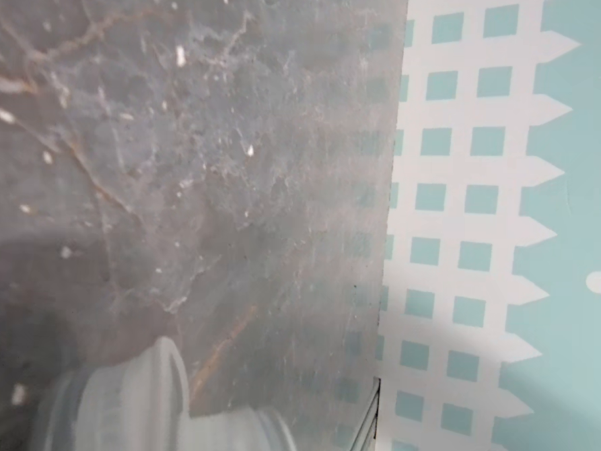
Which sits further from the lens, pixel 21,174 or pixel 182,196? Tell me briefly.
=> Comparing how far pixel 182,196 and pixel 21,174 are from the camera, the farther is pixel 182,196.
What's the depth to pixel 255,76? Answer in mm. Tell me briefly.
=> The range from the camera to pixel 255,76 is 163 mm.
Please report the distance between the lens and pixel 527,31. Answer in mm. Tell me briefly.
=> Looking through the camera, pixel 527,31 is about 577 mm away.
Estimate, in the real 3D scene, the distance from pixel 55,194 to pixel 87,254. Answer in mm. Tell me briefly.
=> Between pixel 55,194 and pixel 87,254, the distance is 14 mm.
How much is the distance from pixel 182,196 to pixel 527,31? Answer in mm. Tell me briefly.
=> Straight-line distance, pixel 182,196 to pixel 527,31: 556 mm.
